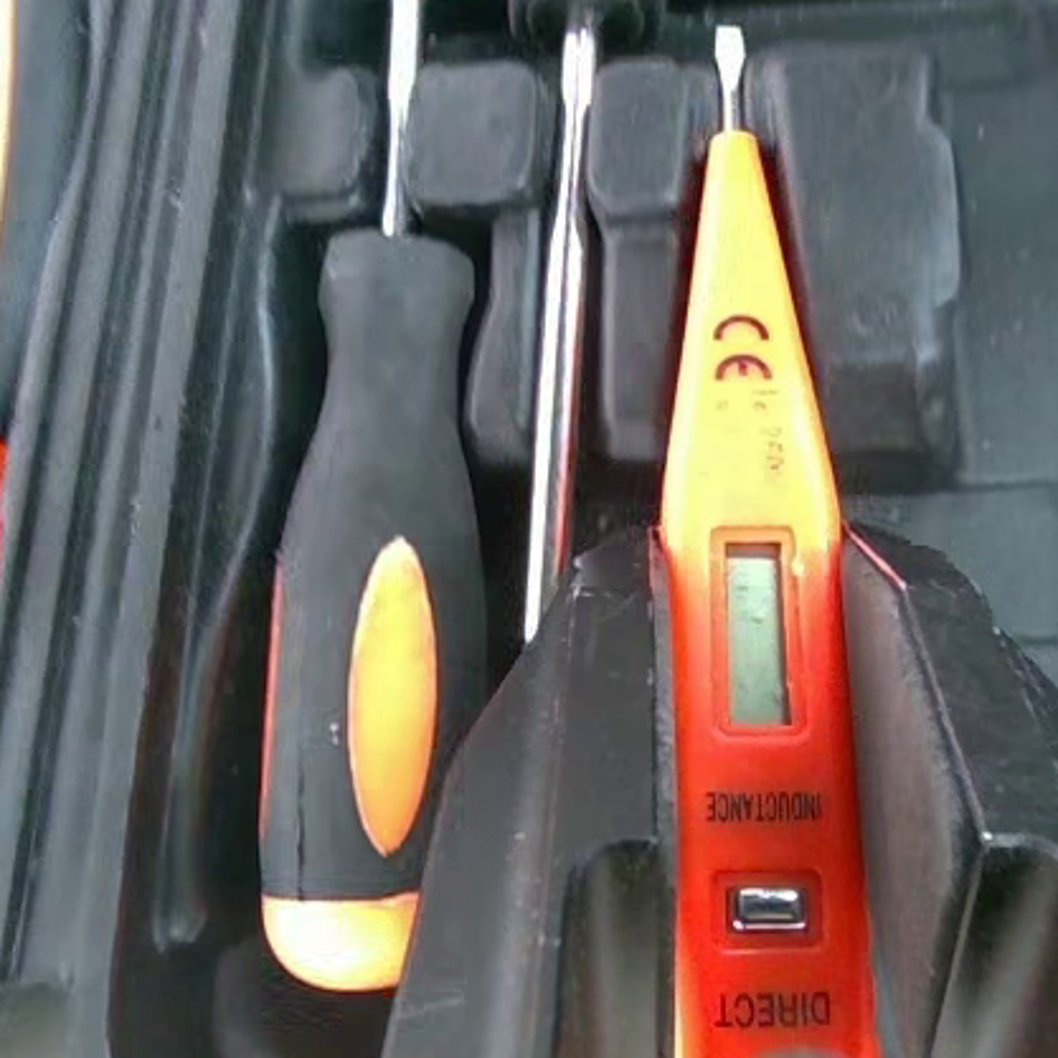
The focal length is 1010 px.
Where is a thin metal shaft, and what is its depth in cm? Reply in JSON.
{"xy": [579, 49], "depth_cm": 12.2}
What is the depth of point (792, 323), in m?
0.104
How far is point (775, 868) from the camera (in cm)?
8.1
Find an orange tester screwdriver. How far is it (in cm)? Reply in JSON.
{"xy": [772, 929], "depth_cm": 8.1}
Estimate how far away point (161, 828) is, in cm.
10.1
